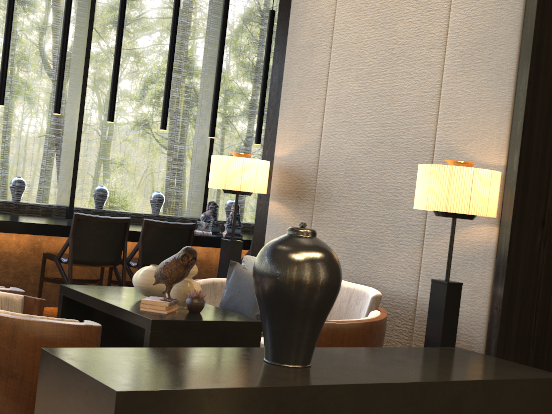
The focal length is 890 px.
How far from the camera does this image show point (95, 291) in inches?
175

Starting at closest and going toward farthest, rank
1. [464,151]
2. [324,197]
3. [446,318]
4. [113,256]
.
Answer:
1. [446,318]
2. [464,151]
3. [324,197]
4. [113,256]

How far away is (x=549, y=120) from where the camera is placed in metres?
4.27

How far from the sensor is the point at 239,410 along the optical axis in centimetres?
261

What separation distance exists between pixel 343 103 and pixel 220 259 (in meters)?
1.27

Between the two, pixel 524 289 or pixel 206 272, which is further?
pixel 206 272

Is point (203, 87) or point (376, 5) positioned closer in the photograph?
point (376, 5)

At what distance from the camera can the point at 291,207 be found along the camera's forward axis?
561cm

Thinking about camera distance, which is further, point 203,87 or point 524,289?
point 203,87

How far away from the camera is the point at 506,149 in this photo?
14.0 ft

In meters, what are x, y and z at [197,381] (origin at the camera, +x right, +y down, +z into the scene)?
(-0.23, 0.52, 2.61)

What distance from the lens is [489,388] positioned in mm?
3232

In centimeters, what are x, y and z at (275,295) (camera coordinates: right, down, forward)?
(0, 30, 296)

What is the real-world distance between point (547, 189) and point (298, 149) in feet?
5.80

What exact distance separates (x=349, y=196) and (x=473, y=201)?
1.29 metres

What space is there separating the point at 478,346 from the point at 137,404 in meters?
2.33

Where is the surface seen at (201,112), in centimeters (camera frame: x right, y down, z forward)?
(-79, -100, 935)

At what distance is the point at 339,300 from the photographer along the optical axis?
4.71m

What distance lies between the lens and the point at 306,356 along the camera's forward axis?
303cm

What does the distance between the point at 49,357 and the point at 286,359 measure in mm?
788

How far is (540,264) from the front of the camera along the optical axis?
4.31m

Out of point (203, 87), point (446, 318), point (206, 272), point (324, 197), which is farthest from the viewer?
point (203, 87)

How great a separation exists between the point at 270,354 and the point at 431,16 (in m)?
2.44
